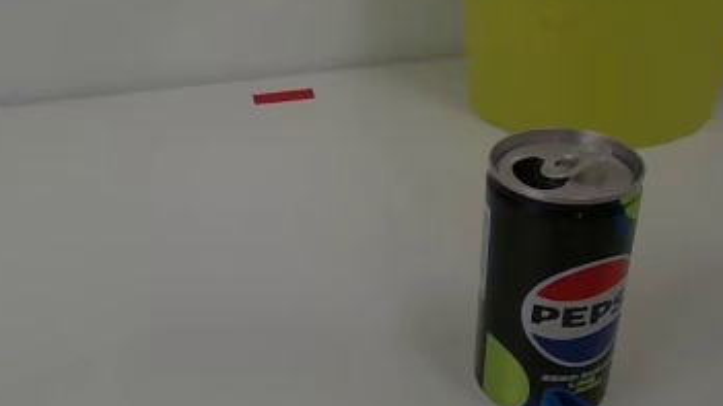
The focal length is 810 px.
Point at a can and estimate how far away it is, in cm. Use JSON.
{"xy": [559, 271], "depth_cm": 27.8}
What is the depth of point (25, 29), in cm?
63.0
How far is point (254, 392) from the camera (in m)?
0.348
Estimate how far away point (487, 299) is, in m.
0.310
